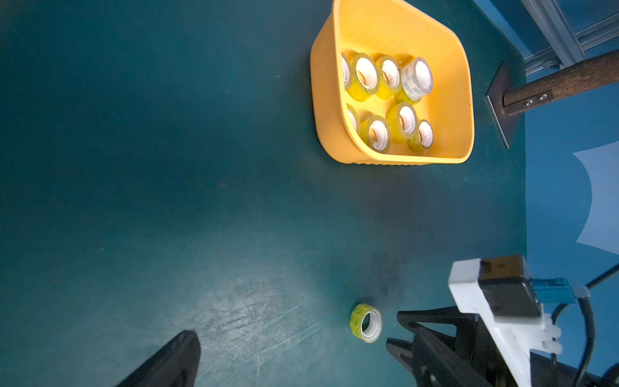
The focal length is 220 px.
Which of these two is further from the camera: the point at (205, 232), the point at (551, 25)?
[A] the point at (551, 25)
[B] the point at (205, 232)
A

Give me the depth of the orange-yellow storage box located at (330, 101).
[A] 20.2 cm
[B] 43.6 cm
A

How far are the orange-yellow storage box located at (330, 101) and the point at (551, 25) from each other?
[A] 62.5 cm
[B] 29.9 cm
A

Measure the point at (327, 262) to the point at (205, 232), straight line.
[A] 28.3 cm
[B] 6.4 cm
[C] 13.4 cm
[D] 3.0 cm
C

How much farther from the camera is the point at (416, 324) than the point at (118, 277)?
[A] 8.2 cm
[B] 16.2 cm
A

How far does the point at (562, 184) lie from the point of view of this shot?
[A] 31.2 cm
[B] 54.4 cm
B

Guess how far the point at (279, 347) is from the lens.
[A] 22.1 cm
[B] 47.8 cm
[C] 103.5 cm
A

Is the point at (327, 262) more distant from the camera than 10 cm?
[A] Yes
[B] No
A

